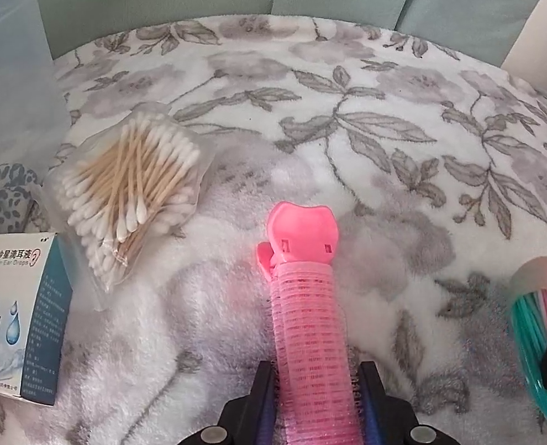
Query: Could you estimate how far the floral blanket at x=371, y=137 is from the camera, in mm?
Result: I'd estimate 193 mm.
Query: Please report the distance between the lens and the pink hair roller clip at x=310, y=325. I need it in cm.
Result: Close to 10.6 cm.
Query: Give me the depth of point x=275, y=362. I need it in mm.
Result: Looks like 118 mm.
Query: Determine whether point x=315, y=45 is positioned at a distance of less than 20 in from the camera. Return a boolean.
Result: True
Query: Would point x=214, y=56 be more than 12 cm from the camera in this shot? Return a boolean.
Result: True
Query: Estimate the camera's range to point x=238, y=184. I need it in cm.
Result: Maybe 16.9 cm.
